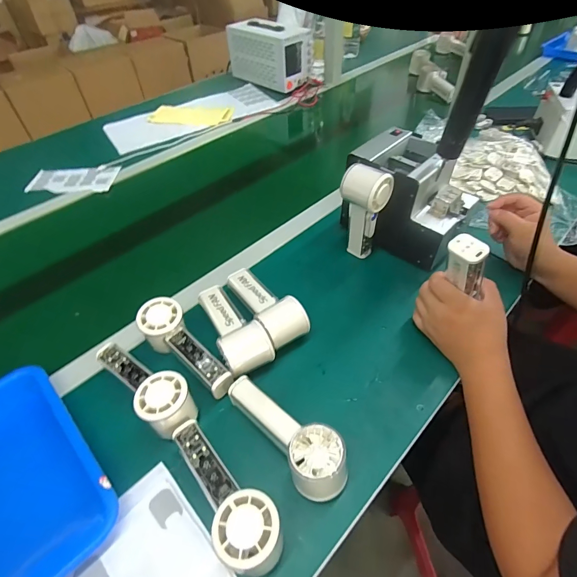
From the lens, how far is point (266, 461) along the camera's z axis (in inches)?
15.73

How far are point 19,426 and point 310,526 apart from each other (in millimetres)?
375

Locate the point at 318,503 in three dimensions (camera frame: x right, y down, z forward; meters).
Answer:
(0.030, 0.220, 0.368)

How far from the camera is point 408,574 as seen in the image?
34.90 inches

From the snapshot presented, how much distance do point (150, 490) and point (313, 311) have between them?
29.6 centimetres

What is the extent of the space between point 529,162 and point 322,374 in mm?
641

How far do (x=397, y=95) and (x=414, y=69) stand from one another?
559 mm

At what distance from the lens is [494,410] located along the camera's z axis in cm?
39.8

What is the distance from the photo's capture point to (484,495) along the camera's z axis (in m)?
0.372

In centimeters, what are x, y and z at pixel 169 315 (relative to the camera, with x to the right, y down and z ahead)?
(-15.6, 3.5, 47.3)

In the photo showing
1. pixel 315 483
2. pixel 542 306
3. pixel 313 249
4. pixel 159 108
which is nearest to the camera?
pixel 315 483

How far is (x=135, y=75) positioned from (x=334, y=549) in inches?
106.64

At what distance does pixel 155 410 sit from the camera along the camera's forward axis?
384 mm

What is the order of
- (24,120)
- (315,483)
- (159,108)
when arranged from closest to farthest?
(315,483) → (159,108) → (24,120)

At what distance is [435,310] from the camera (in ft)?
1.489

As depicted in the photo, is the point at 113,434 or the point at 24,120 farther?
the point at 24,120

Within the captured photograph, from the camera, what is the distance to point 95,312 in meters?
0.568

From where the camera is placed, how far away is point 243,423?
43.0cm

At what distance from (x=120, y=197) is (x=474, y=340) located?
2.546ft

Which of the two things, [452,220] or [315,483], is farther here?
[452,220]

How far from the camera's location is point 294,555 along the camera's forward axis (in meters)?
0.344

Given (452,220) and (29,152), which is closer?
(452,220)

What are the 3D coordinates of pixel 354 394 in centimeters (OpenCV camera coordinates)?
(8.2, 13.2, 44.6)
